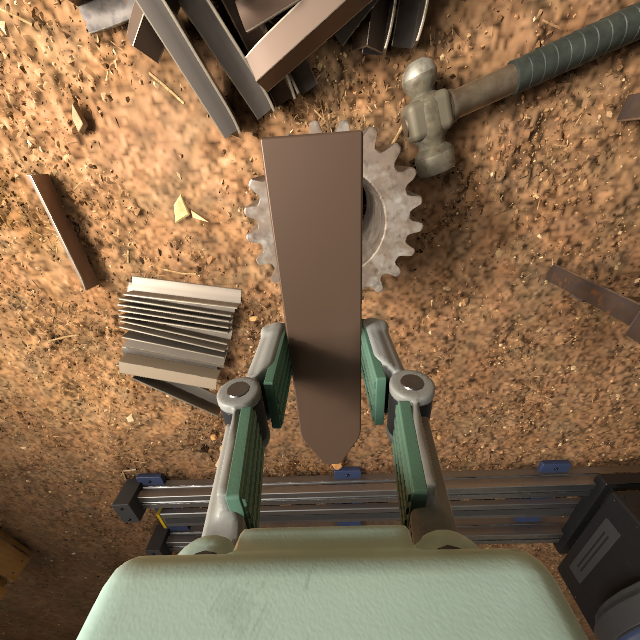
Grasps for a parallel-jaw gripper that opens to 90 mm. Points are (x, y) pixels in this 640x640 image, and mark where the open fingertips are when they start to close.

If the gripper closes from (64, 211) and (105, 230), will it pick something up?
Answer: No

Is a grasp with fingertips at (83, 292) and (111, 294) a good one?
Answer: No

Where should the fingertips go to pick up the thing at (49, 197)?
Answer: [[42, 205], [83, 222]]

